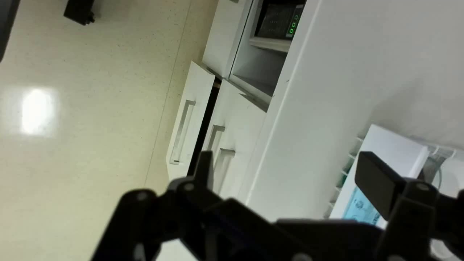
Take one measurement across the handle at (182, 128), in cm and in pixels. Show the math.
Real size ~ 24.1 cm
Edges: (173, 164), (190, 100)
Size in pixels = sqrt((190 - 173)**2 + (164 - 100)**2) = 66 px
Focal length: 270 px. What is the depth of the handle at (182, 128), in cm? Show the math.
Distance from the camera = focal length * real size / size in pixels = 270 * 24.1 / 66 = 98.6 cm
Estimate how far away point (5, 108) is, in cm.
112.4
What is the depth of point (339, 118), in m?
0.488
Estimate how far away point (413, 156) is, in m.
0.430
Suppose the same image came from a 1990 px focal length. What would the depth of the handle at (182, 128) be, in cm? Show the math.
Distance from the camera = focal length * real size / size in pixels = 1990 * 24.1 / 66 = 726.7 cm
